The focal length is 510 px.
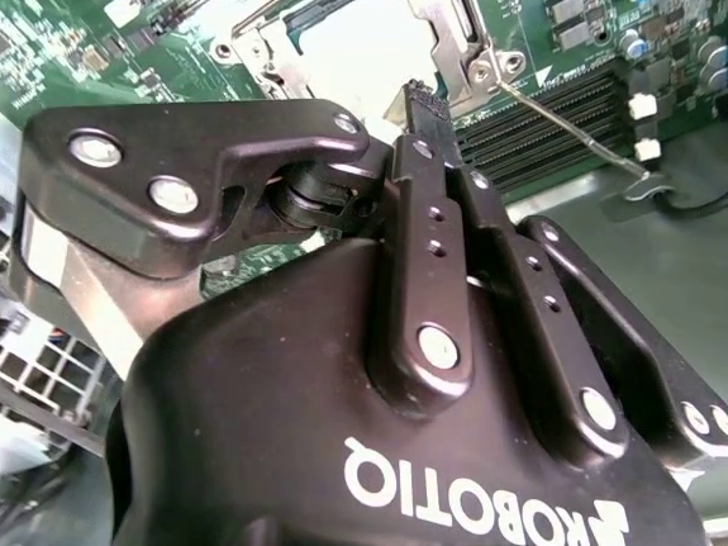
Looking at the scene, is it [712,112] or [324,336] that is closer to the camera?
[324,336]

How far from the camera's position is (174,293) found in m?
0.072

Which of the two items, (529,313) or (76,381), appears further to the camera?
(76,381)

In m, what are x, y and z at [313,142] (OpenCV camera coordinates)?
(-0.010, -0.025, 0.095)

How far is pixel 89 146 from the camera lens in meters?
0.068

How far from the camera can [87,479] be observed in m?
0.257

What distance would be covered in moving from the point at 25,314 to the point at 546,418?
0.263 meters

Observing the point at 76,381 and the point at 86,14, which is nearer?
the point at 86,14

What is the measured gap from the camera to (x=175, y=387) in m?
0.053

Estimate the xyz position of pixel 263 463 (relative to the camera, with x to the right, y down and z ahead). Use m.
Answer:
(-0.010, 0.019, 0.049)

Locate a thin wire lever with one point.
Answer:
(574, 128)

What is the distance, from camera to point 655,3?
176mm

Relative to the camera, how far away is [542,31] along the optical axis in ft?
0.597

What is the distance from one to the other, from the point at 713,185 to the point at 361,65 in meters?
0.142

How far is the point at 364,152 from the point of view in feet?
0.344

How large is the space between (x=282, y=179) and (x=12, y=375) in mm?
206

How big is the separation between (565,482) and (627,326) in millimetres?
41

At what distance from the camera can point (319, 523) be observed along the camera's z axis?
4.7 centimetres
